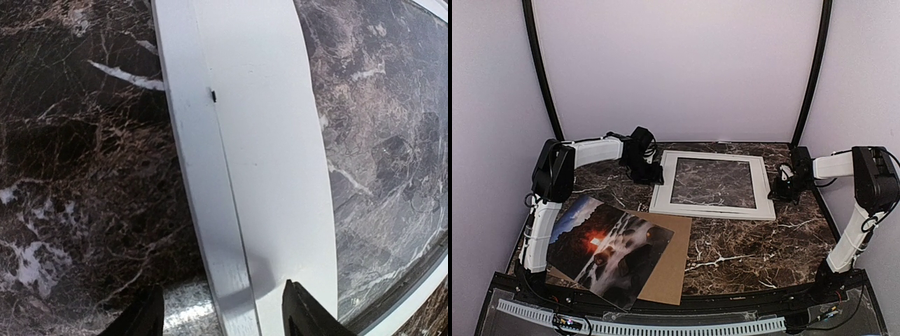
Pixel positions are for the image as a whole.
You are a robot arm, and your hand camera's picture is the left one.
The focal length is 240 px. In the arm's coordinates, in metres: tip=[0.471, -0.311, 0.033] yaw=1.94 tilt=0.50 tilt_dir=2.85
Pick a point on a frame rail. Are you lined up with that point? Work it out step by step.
Frame rail: pixel (203, 175)
Where the gripper would land: (216, 284)
Error right in the image ≈ -0.005 m
Error up in the image ≈ 0.051 m
Image right, in the arm's axes = (cos(yaw), sin(yaw)) = (cos(1.94), sin(1.94)) = (-0.361, 0.933)
Image up, in the arm's axes = (-sin(yaw), cos(yaw)) = (-0.933, -0.361)
Move = error right · image right + error up · image up = -0.005 · (-0.361, 0.933) + 0.051 · (-0.933, -0.361) = (-0.046, -0.023) m
Goal = tip + move = (0.471, -0.311) + (-0.046, -0.023) = (0.425, -0.334) m
Distance to move = √((-0.046)² + (-0.023)²) = 0.051 m
Lined up (within 0.02 m)? 0.051 ≥ 0.02, so no
